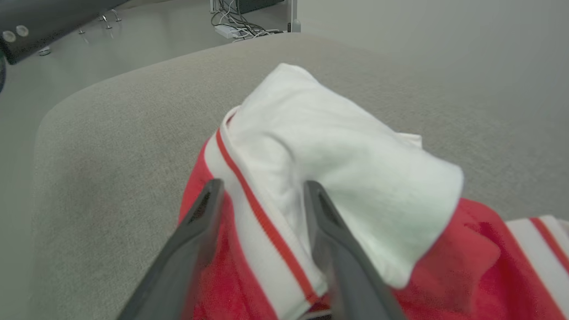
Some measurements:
Depth-wise, which is further back, the spot at (177,32) or the spot at (42,312)?
Options: the spot at (42,312) | the spot at (177,32)
-> the spot at (177,32)
The spot at (517,40) from the spot at (313,63), distance?
Options: 0.843 meters | 0.398 meters
-> 0.398 meters
What's the distance from my viewpoint to the spot at (68,68)?
Options: 1.074 meters | 1.645 meters | 3.861 meters | 2.520 meters
-> 1.645 meters
How far back is the spot at (313,63) relative to the spot at (141,151), as seen by the camera?
Options: 0.080 meters | 0.138 meters
-> 0.138 meters
Could you check which is nearer to the camera, the spot at (517,40) or the spot at (343,20)?
Options: the spot at (517,40) | the spot at (343,20)
-> the spot at (517,40)
I'm wondering how far the spot at (343,20) is from the spot at (177,32).
Options: 1.533 meters | 0.903 meters
-> 1.533 meters
